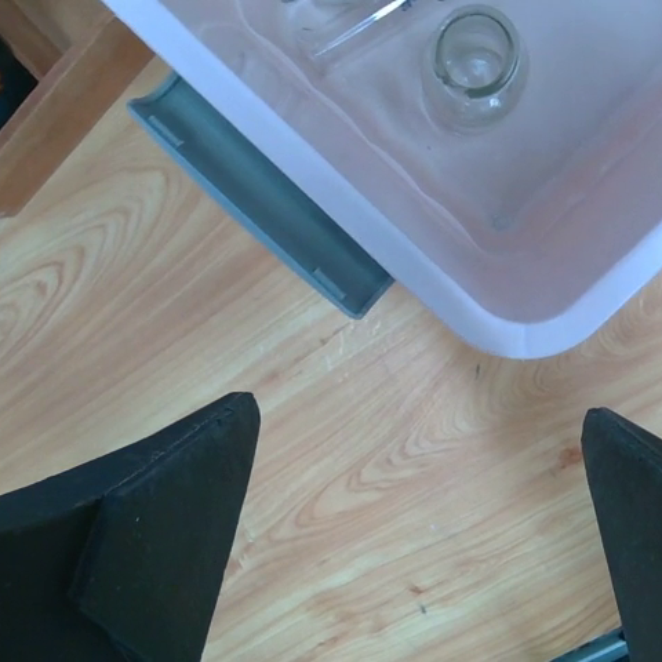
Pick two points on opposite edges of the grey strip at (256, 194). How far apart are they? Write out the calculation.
True size ≈ 10.3 cm
Endpoints: (151, 93), (372, 304)
Apparent size = √((372 − 151)² + (304 − 93)²) = 306 px
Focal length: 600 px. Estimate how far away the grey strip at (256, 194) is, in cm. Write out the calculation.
Distance from the camera = focal length × true size / apparent size = 600 × 10.3 / 306 = 20.2 cm
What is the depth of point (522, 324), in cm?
18.4
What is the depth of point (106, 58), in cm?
28.4
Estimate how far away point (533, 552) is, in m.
0.36
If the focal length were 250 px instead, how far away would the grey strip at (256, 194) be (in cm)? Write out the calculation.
Distance from the camera = focal length × true size / apparent size = 250 × 10.3 / 306 = 8.4 cm
